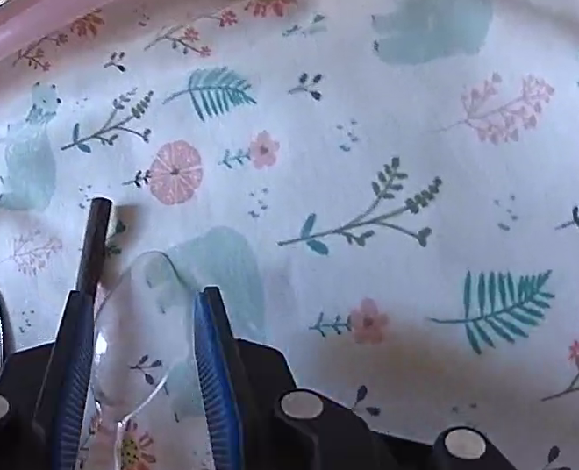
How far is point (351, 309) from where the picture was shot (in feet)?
0.45

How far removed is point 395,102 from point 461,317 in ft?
0.20

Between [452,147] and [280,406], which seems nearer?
[280,406]

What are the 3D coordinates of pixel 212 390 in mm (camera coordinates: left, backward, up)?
(13, -98, -29)

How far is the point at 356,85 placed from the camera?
151 millimetres

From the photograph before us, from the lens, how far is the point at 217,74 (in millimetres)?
174

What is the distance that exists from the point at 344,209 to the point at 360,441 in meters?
0.08

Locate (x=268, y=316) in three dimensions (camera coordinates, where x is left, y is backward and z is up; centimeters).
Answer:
(0.5, -14.6, -2.2)

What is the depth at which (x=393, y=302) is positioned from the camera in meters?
0.13

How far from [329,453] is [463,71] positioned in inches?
4.15

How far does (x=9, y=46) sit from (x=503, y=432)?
22.1 cm

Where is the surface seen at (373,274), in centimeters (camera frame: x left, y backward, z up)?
(-2.2, -13.7, -1.0)

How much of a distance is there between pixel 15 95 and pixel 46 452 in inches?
7.90

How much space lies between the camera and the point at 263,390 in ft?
0.30

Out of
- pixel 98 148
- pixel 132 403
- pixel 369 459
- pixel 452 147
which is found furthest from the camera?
pixel 98 148

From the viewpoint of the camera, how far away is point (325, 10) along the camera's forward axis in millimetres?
162

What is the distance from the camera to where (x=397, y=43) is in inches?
5.85

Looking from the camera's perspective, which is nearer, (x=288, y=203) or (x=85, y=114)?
(x=288, y=203)

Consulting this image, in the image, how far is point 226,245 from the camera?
6.19 inches

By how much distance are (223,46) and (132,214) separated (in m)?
0.07

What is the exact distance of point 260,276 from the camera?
15.0 cm

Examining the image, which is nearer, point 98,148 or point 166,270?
point 166,270

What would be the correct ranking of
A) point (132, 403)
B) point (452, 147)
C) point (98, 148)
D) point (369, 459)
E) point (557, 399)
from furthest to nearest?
point (98, 148) → point (132, 403) → point (452, 147) → point (557, 399) → point (369, 459)
